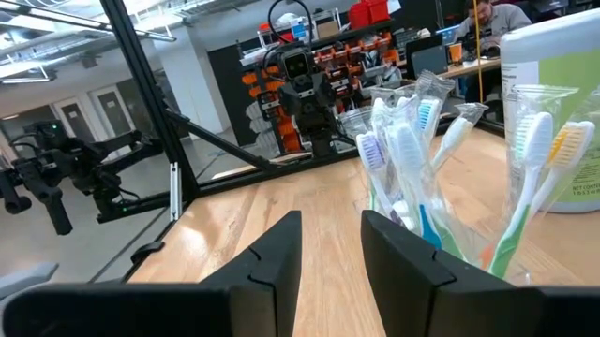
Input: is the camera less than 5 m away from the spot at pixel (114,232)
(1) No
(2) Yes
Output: (2) Yes
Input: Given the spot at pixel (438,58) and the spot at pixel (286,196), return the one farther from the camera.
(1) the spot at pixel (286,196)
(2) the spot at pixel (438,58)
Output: (2) the spot at pixel (438,58)
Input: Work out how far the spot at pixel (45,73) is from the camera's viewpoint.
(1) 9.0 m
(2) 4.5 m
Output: (2) 4.5 m
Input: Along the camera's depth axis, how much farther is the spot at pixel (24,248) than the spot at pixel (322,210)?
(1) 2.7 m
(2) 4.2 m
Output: (1) 2.7 m
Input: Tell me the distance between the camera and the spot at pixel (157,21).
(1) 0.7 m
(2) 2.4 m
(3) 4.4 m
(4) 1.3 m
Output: (3) 4.4 m
